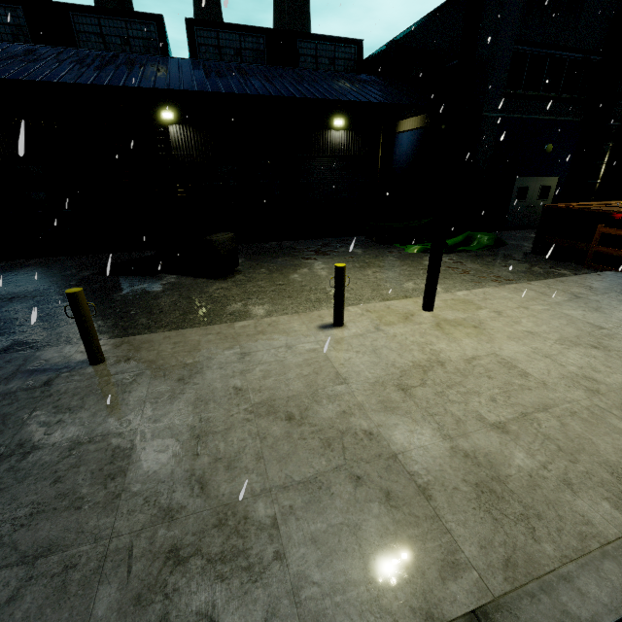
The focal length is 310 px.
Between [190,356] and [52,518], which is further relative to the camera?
[190,356]

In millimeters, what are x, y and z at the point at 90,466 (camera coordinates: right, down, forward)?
(-2204, 1552, 3113)

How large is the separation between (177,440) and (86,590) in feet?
4.40

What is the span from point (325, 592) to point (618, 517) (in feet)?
8.31

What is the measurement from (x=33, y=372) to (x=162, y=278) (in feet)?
16.5

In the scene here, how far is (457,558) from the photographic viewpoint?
2.34m

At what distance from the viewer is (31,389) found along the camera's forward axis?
13.9 feet

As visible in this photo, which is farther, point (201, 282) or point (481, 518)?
point (201, 282)

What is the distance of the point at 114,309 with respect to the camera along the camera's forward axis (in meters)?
7.12

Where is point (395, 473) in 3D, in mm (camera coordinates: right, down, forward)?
(813, 1573, 3006)

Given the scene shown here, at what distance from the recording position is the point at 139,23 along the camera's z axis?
55.2 ft

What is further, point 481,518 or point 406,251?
point 406,251

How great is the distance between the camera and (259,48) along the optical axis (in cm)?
1880

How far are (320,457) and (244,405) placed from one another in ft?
3.99

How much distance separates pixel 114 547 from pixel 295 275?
25.1ft

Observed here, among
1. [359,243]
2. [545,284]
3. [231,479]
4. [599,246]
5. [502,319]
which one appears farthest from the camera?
[359,243]

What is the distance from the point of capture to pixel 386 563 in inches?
91.2

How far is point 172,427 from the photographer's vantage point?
11.8ft

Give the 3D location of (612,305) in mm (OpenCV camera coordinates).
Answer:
(6546, -116, 6746)

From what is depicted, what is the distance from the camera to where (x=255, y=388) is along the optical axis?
4.23 m

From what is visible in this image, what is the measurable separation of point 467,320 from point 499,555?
4.45m

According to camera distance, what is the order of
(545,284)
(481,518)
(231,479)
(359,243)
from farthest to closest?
(359,243) > (545,284) > (231,479) > (481,518)

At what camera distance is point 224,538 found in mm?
2480
